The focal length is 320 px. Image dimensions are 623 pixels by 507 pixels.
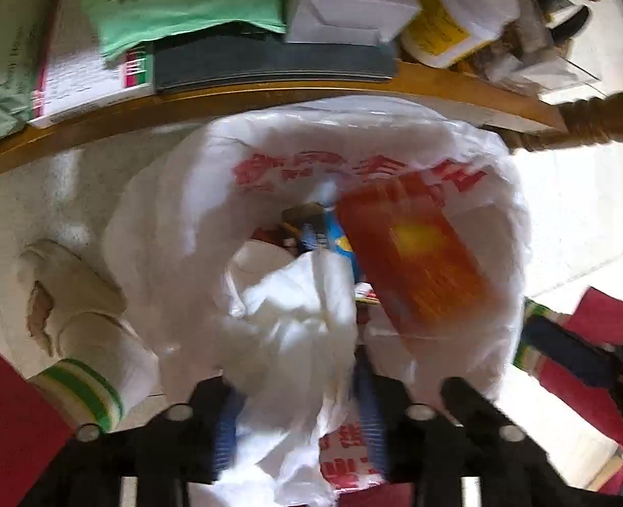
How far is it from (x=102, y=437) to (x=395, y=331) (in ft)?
0.880

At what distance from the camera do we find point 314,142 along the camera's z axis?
0.531ft

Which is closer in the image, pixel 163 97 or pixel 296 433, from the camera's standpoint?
pixel 296 433

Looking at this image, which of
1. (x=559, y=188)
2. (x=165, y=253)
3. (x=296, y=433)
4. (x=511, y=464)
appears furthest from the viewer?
(x=559, y=188)

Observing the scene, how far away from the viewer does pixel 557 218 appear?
0.496 m

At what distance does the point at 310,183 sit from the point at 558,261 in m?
0.593

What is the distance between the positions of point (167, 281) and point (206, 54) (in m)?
0.129

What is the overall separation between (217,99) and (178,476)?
0.625ft

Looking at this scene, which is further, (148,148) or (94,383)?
(148,148)

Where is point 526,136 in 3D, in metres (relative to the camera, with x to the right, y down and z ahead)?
(0.273, -0.153, 0.312)

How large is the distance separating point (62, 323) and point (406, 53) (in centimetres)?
38.8

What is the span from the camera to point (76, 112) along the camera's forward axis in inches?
5.42

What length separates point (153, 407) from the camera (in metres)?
0.356

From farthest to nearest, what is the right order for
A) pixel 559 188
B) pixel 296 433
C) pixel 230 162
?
pixel 559 188, pixel 230 162, pixel 296 433

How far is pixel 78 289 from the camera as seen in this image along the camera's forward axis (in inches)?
10.49

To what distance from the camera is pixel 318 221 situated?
0.328 meters

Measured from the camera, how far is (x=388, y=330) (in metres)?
0.295

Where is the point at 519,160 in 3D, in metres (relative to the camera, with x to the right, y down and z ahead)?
(0.365, -0.168, 0.447)

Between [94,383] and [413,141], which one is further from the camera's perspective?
[94,383]

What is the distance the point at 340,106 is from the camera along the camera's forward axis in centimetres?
14.0

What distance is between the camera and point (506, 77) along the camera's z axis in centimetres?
19.9

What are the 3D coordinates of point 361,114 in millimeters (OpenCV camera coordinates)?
(25, -68, 141)

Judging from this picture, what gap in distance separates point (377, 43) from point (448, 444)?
20.6 cm
